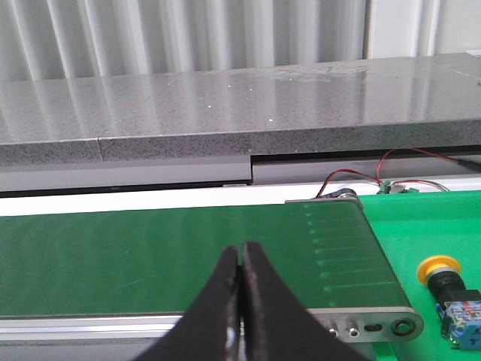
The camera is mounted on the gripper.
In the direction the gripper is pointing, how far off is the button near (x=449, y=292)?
16.7 cm.
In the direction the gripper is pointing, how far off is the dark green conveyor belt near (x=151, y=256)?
18.2 cm.
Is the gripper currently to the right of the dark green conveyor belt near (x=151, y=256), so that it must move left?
Yes.
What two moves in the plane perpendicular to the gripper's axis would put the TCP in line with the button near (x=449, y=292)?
17.6 cm right, 13.8 cm down.
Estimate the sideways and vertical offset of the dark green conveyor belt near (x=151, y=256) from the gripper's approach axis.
8.1 cm left, 11.4 cm down.
